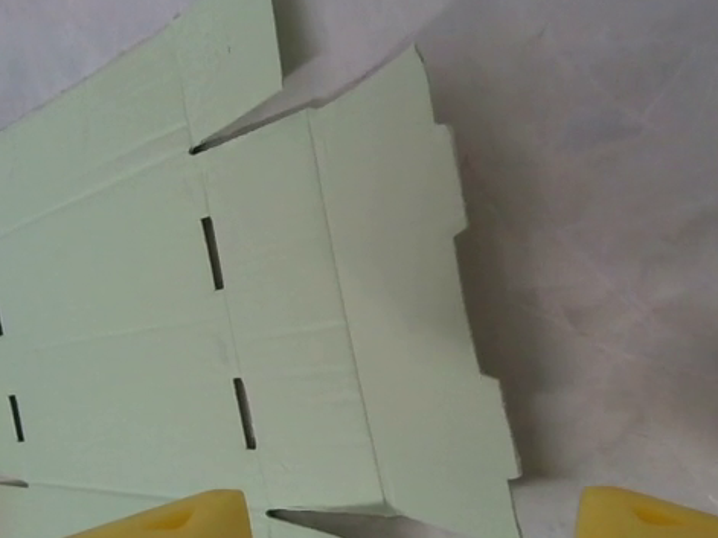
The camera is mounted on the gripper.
- How far does the camera sit from the spot at (211, 320)? (Unit: centimetres) Leave out the unit.
= 17.6
- Please report the distance between the lens and the spot at (429, 6). (Unit: centimetres) Leave out the unit.
= 12.3
- Check whether the distance from the camera to the spot at (195, 250) is below 40 cm. True or false?
= true
- What's the z-distance of the spot at (369, 144) from the camera? (Unit: centimetres) Leave out the unit.
= 13.6
- Kindly provide the distance between the spot at (104, 508) and the spot at (195, 250). (Unit: centimetres) Leave out the unit.
= 11.6
